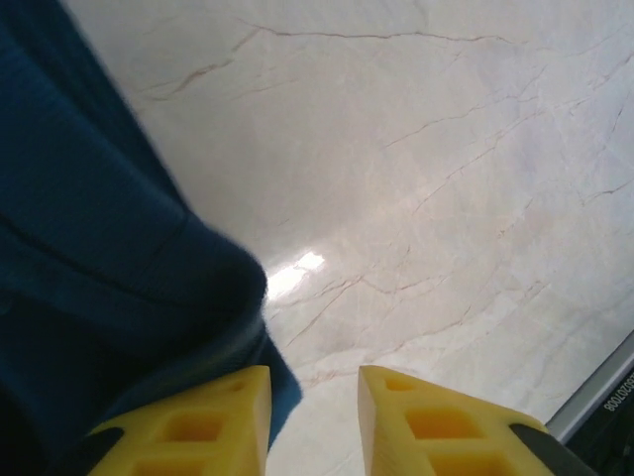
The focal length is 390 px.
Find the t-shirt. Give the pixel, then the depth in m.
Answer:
(89, 268), 0.090 m

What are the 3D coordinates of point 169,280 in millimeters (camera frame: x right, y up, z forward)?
(-36, -10, 99)

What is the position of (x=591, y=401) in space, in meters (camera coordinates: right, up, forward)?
(0.185, -0.107, 0.254)

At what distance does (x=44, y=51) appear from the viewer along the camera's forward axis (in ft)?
0.268

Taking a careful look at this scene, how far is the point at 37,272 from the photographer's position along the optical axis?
0.279 ft

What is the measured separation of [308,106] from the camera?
11.7cm

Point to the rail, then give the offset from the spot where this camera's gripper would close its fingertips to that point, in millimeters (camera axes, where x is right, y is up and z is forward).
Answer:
[594, 397], offset (188, -70, 163)

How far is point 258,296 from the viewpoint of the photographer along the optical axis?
0.376ft

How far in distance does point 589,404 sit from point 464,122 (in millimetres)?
224

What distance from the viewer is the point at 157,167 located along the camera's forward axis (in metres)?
0.099

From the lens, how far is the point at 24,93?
0.079 meters

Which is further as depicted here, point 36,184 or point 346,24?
point 346,24

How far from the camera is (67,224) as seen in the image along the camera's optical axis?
86 mm

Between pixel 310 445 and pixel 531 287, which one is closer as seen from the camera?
pixel 310 445

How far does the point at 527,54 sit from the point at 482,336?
0.125m

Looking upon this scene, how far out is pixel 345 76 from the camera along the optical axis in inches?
4.76

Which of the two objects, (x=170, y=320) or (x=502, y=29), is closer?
(x=170, y=320)

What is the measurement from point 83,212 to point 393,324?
0.114 metres

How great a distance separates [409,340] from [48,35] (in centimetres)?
15.0
